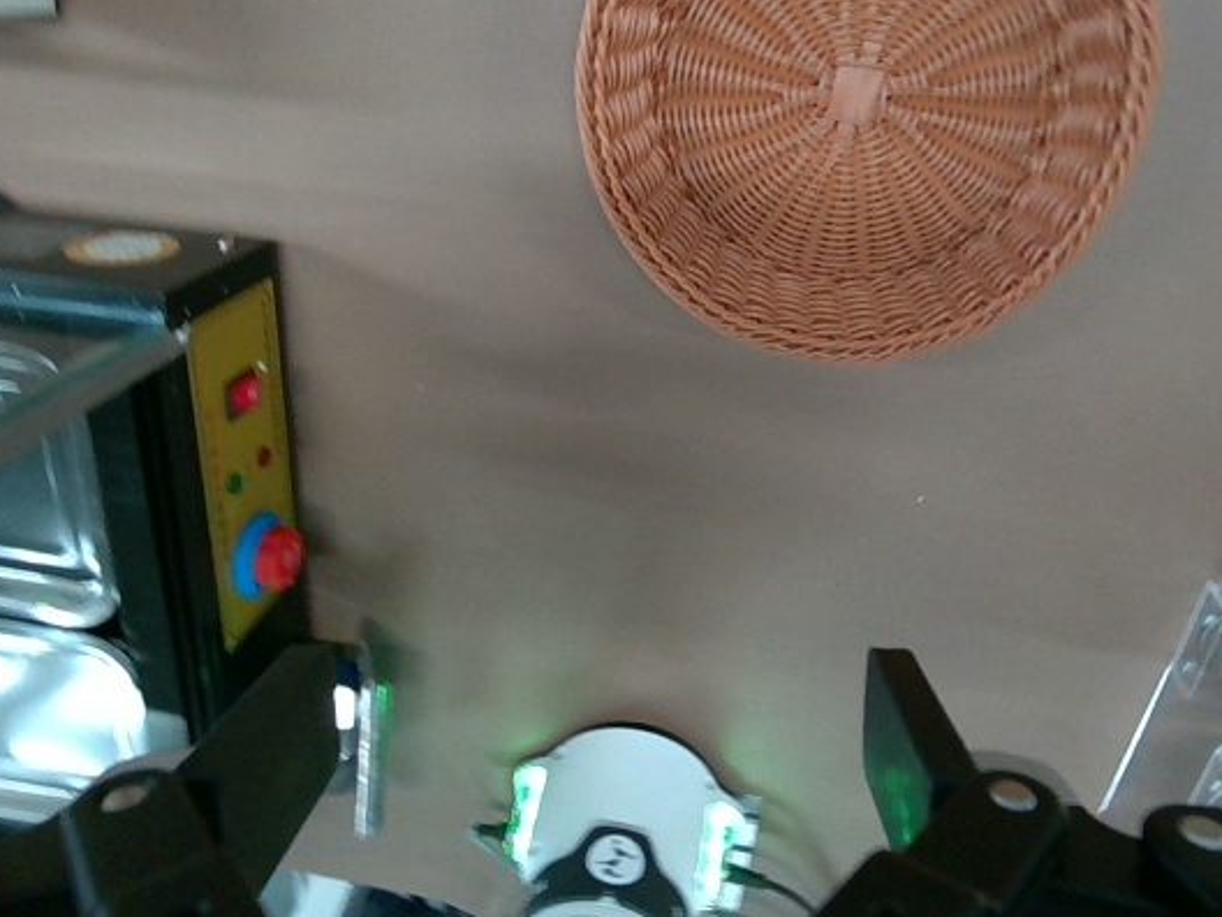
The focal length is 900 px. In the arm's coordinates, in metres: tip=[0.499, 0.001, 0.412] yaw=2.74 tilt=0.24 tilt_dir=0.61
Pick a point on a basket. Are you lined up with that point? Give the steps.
Basket: at (866, 70)
Where the gripper would land: (736, 218)
Offset right in the picture ≈ 0.070 m
Offset up in the picture ≈ 0.083 m
Picture right, in the arm's axes = (cos(yaw), sin(yaw)) = (cos(2.74), sin(2.74)) = (-0.920, 0.391)
Picture up, in the arm's axes = (-sin(yaw), cos(yaw)) = (-0.391, -0.920)
Move = offset right * picture right + offset up * picture up = 0.070 * (-0.920, 0.391) + 0.083 * (-0.391, -0.920) = (-0.097, -0.049) m
New position = tip + move = (0.499, 0.001) + (-0.097, -0.049) = (0.402, -0.048) m
Length of the move = sqrt((-0.097)^2 + (-0.049)^2) = 0.109 m
Lined up (within 0.02 m)? 0.109 >= 0.02, so no
